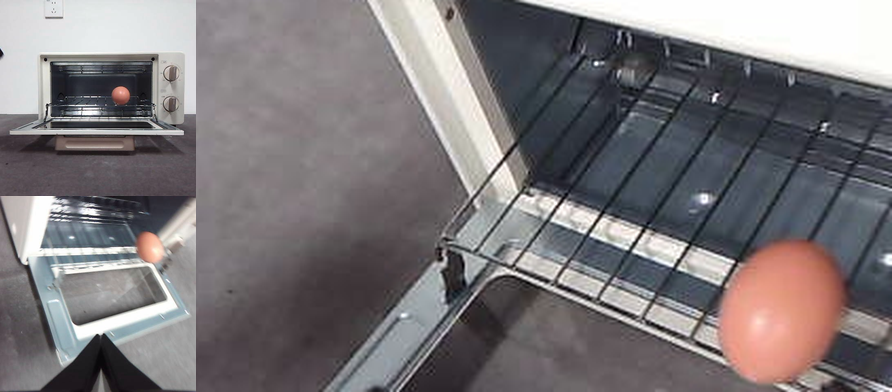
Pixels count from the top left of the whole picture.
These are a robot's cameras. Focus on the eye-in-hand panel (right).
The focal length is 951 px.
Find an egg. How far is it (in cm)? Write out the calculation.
Location: (783, 307)
Edges: (730, 365), (836, 259)
Span in the image = sqrt((836 - 730)**2 + (365 - 259)**2) = 150 px
True span ~ 5.9 cm
Depth = focal length * true span / span in the image = 951 * 5.9 / 150 = 37.4 cm
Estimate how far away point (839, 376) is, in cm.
41.2
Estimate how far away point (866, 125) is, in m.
0.490
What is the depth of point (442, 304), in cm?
51.5
